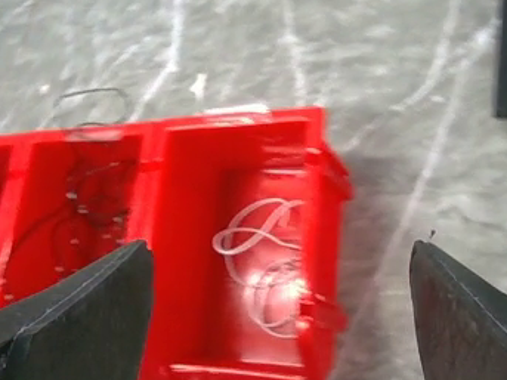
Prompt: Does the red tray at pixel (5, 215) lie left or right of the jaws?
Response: Left, I think.

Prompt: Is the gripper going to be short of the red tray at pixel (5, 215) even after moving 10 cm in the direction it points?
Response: Yes

